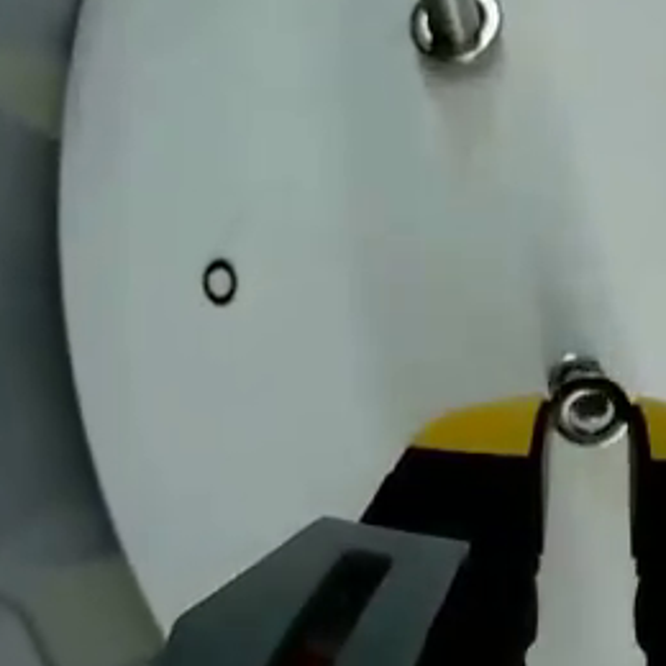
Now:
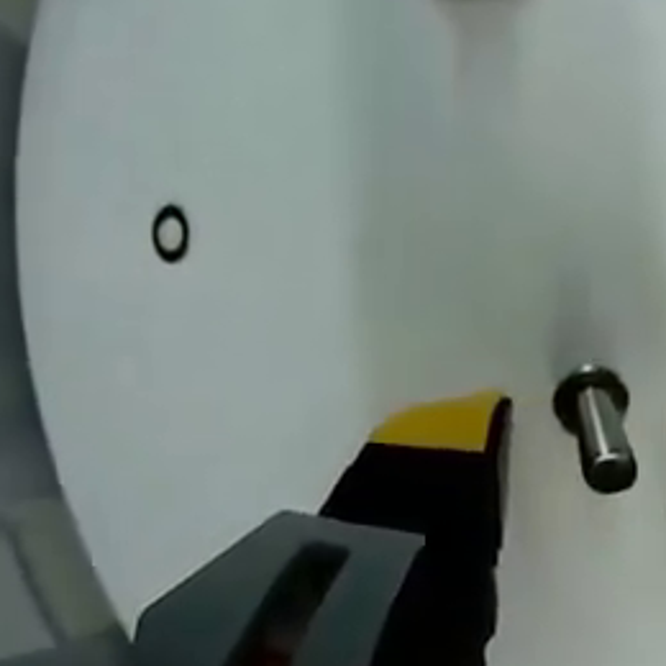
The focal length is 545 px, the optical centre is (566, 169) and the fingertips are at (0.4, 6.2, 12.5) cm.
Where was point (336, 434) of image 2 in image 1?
[373, 446]
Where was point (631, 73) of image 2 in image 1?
[581, 134]
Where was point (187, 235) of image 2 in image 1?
[236, 283]
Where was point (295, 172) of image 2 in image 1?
[323, 227]
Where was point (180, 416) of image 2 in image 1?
[233, 440]
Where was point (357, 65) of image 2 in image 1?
[365, 140]
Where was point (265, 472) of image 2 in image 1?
[310, 486]
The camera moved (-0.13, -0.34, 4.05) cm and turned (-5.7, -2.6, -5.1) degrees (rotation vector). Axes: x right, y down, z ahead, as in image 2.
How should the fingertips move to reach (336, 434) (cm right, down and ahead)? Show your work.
Same point in image 1: (373, 446)
Lens distortion: large, but it mostly cancels out here
Corrected for the turn = (373, 446) rotated by (5.7, 2.6, 5.1) degrees = (388, 362)
Shift in y = 362 - 434 = -72 px
Pixels from centre = 362 - 169 = 193 px
Depth = (focal length * move down - pixels from centre * move ahead) / shift = (545 * (-0.34) - 193 * 4.05) / (-72) = (-185.3 - 781.65) / (-72) = -966.95 / (-72) = 13.4 cm
Right of the camera ≈ -6.6 cm
Down from the camera ≈ 7.6 cm
From the fingertips = (right, down, depth) - fingertips = (-6.6, 7.6, 13.4) - (0.4, 6.2, 12.5) = (-7.0, 1.4, 0.9) cm
Between the fingers? no
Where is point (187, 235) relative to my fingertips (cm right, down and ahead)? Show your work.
Same point in image 1: (236, 283)
Lens distortion: too large to triangulate
Depth ≈ 14.5 cm
Right of the camera ≈ -12.3 cm
Down from the camera ≈ 2.2 cm
From the fingertips = (right, down, depth) - fingertips = (-12.3, 2.2, 14.5) - (0.4, 6.2, 12.5) = (-12.7, -4.0, 2.0) cm
Between the fingers? no
